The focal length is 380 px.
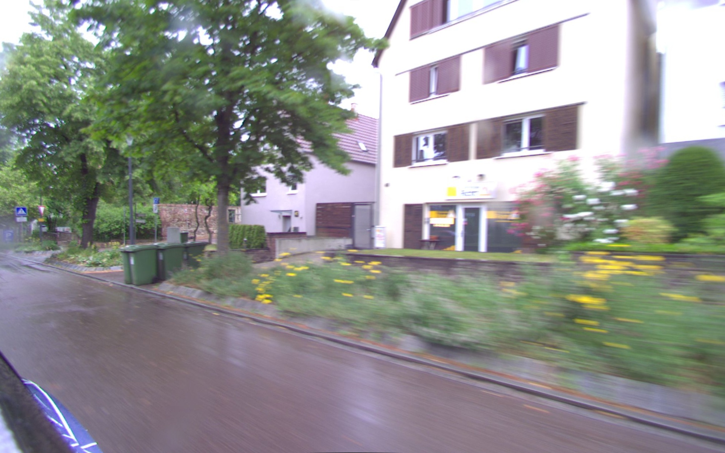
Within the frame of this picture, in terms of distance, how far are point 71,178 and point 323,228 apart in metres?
14.1

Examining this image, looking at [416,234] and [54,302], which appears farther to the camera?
[416,234]

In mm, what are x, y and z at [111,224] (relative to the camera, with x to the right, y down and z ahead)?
(-19717, -87, 30331)

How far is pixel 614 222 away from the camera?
9028 millimetres

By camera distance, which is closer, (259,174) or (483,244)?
(259,174)

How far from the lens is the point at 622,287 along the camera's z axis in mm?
3331

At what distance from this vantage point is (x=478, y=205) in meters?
13.9

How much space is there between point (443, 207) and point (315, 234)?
338 inches

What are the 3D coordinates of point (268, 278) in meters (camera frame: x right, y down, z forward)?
(-1.87, 1.10, 8.00)

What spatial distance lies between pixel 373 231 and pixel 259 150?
390 inches

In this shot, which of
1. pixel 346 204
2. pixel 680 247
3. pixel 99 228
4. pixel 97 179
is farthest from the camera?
pixel 99 228

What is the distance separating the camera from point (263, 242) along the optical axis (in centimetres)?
1894

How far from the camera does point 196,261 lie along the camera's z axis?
34.0ft

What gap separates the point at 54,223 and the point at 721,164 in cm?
6117

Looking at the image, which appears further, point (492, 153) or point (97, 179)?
point (97, 179)

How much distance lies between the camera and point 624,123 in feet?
35.8

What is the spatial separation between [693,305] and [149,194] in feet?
67.4

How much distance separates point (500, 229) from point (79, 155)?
18.3m

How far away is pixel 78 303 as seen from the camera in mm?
7887

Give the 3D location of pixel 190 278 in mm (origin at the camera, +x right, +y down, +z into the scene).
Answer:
(-4245, 1329, 9614)

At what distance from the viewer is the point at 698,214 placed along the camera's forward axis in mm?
7146

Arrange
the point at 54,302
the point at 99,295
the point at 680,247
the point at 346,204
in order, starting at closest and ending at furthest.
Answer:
the point at 680,247 < the point at 54,302 < the point at 99,295 < the point at 346,204

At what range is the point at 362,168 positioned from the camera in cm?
2409
